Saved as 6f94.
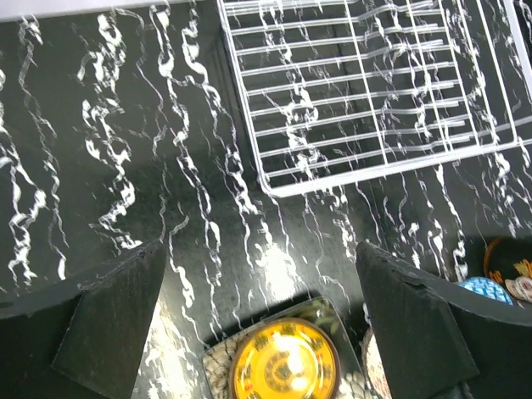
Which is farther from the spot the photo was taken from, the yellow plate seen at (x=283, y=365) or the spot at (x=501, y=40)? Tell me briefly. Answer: The spot at (x=501, y=40) is farther.
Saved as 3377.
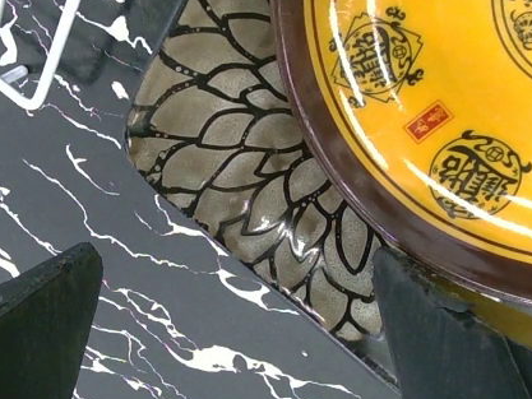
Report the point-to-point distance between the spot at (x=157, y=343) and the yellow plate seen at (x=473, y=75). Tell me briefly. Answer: roughly 17.3 centimetres
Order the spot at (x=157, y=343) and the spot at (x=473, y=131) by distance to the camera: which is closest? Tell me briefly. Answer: The spot at (x=473, y=131), I think.
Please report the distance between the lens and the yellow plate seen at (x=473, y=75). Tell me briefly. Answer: The yellow plate seen at (x=473, y=75) sits about 12.1 centimetres away.
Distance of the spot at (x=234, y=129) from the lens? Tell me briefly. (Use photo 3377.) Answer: Depth: 13.9 centimetres.
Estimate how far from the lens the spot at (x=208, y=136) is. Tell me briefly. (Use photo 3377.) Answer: It's roughly 13.9 centimetres from the lens.
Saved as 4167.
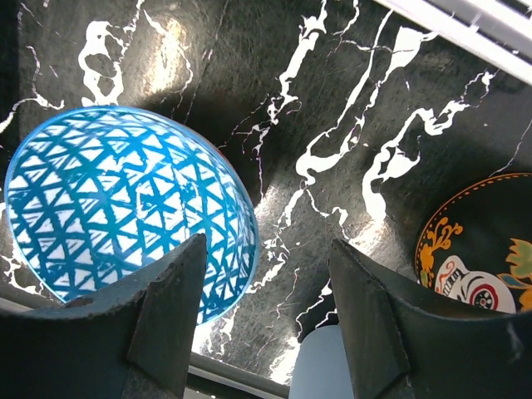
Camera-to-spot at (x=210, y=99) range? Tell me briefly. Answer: Looks like 17.8 centimetres.
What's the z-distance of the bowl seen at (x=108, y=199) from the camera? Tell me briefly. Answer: The depth is 18.2 centimetres.
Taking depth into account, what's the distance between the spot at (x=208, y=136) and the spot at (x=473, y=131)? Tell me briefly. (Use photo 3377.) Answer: My estimate is 6.9 centimetres.
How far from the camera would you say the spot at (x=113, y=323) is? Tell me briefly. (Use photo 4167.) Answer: Roughly 6.3 centimetres from the viewpoint.
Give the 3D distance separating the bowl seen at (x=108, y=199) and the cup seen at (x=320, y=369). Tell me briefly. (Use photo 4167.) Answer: About 16.1 centimetres, straight-line.
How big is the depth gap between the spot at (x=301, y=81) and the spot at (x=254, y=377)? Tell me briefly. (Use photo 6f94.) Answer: Estimated 7.5 centimetres.
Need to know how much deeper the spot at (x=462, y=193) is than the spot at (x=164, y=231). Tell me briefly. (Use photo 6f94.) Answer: Just about 9.5 centimetres.
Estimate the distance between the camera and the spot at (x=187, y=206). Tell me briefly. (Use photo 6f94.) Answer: The depth is 45.0 centimetres.
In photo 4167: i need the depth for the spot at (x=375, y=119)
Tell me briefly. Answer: Looks like 17.7 centimetres.
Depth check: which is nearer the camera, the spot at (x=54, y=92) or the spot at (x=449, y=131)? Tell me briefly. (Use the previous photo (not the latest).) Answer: The spot at (x=449, y=131) is closest.
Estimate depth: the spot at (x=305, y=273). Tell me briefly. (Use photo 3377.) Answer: 15.3 centimetres.
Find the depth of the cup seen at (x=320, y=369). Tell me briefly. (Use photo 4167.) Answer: Maybe 19.9 centimetres.
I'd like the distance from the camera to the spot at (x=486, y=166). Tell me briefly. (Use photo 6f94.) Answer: Estimated at 55.2 centimetres.
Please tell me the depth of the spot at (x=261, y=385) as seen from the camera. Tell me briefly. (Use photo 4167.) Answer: Around 27.0 centimetres.
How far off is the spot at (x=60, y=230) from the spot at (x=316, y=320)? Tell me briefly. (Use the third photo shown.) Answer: It's about 17.5 centimetres.
